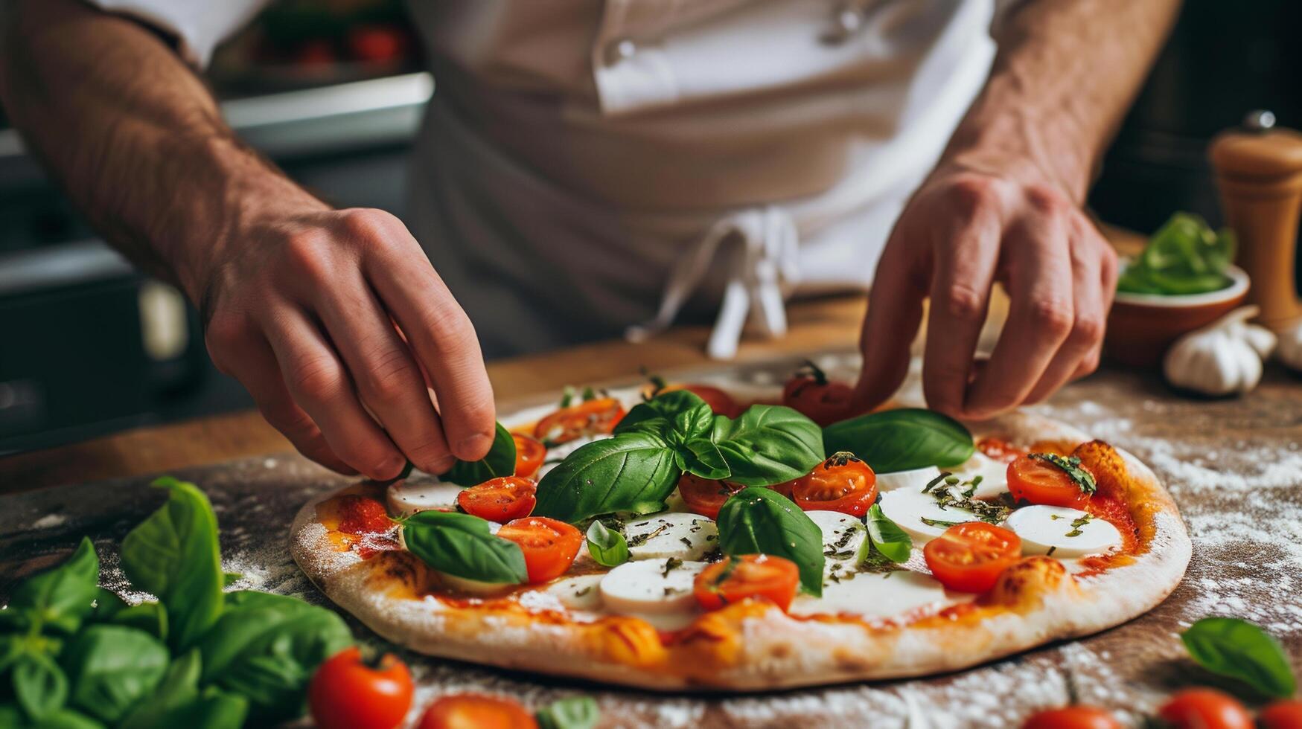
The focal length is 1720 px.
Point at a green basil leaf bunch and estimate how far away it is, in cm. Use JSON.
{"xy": [677, 453], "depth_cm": 63.9}
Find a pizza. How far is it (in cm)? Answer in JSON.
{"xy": [752, 538], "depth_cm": 58.5}
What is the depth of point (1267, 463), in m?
0.721
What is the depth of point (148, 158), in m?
0.728
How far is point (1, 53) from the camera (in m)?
0.831
